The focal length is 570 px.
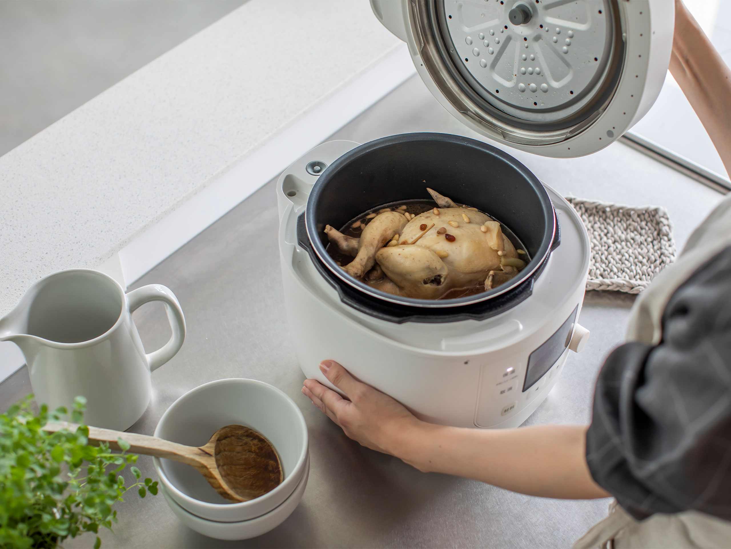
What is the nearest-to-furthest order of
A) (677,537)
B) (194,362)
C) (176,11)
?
(677,537) < (194,362) < (176,11)

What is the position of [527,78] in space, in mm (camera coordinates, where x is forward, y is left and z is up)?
(715, -205, 247)

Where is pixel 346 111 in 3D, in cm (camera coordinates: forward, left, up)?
(137, 5, 39)

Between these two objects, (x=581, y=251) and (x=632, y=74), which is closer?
(x=632, y=74)

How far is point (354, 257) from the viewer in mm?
841

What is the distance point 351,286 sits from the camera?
0.67 metres

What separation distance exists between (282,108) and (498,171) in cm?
59

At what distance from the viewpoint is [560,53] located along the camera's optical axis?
0.66m

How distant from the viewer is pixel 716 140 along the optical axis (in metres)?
0.85

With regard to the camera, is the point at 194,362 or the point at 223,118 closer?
the point at 194,362

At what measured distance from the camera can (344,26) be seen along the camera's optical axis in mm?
1443

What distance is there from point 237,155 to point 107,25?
3.78 ft

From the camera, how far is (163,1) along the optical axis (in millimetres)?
2082

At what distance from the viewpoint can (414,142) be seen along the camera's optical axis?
0.84 meters

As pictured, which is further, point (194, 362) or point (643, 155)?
point (643, 155)

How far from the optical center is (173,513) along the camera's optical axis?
30.3 inches

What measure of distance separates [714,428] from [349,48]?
3.95 feet

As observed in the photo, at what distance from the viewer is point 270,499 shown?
0.64m

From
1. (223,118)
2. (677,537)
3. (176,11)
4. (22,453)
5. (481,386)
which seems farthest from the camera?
(176,11)

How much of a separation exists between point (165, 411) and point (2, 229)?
450 mm

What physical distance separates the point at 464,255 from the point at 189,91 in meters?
0.82

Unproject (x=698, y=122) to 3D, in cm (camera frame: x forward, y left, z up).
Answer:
(134, -78, 36)

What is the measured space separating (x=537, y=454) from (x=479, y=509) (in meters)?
0.28
